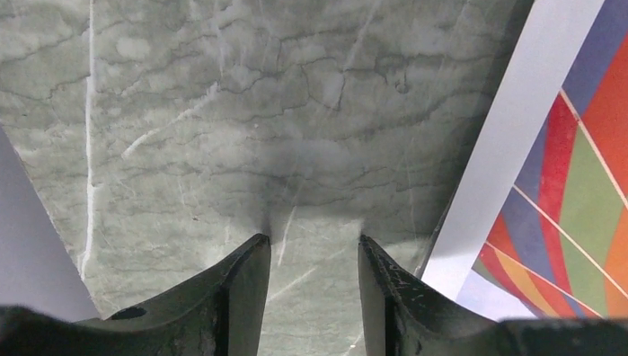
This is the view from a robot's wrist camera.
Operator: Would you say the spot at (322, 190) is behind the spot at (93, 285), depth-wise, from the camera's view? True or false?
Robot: false
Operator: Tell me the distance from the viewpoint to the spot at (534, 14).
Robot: about 9.8 centimetres
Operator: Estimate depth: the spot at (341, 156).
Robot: about 13.1 centimetres
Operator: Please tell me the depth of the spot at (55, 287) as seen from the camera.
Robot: about 18.2 centimetres
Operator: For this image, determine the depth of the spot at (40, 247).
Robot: about 16.9 centimetres
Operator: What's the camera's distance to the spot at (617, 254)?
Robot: about 13.1 centimetres
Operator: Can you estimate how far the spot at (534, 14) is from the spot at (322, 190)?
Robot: about 8.1 centimetres
